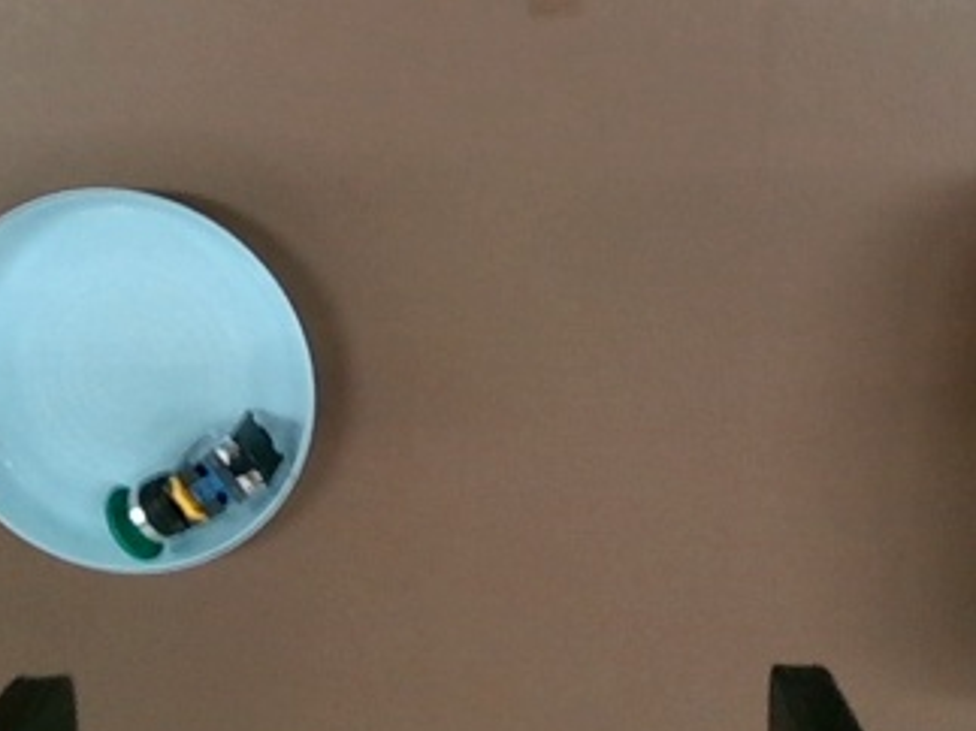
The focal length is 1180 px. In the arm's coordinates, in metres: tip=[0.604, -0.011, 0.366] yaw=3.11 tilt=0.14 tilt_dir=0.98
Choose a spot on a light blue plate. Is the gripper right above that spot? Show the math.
Light blue plate: at (104, 330)
Spot straight below the gripper: (542, 220)
Offset right in the picture ~ -0.208 m
Offset up in the picture ~ -0.051 m
Picture right, in the arm's axes = (cos(yaw), sin(yaw)) = (cos(3.11), sin(3.11)) = (-1.000, 0.032)
Picture up, in the arm's axes = (-sin(yaw), cos(yaw)) = (-0.032, -1.000)
Move = offset right * picture right + offset up * picture up = -0.208 * (-1.000, 0.032) + (-0.051) * (-0.032, -1.000) = (0.210, 0.044) m
Target = tip + move = (0.604, -0.011) + (0.210, 0.044) = (0.814, 0.033) m
Distance to move = sqrt(0.210**2 + 0.044**2) = 0.215 m
Lined up (within 0.02 m)? 0.215 >= 0.02, so no
